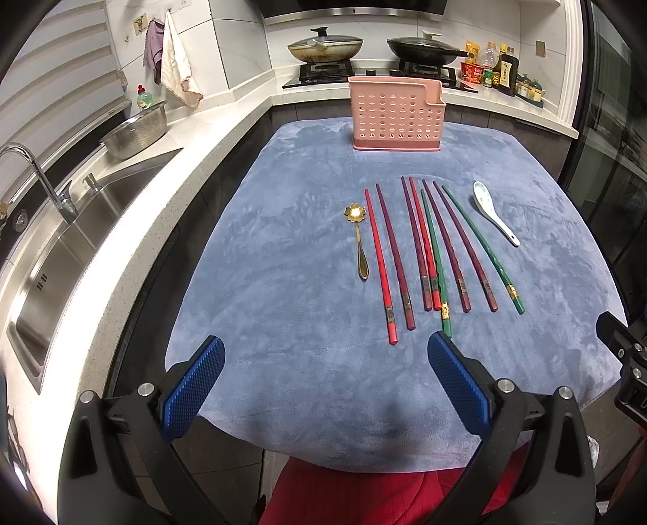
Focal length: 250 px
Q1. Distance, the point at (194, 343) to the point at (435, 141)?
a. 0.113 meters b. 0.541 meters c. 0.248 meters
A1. b

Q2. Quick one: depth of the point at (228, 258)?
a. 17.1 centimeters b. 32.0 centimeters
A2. b

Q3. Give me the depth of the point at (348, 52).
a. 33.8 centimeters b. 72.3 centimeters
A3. b

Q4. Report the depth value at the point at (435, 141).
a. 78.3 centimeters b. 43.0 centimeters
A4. b

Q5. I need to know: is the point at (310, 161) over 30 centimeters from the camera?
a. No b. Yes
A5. b

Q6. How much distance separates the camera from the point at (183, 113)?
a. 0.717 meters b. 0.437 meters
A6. a

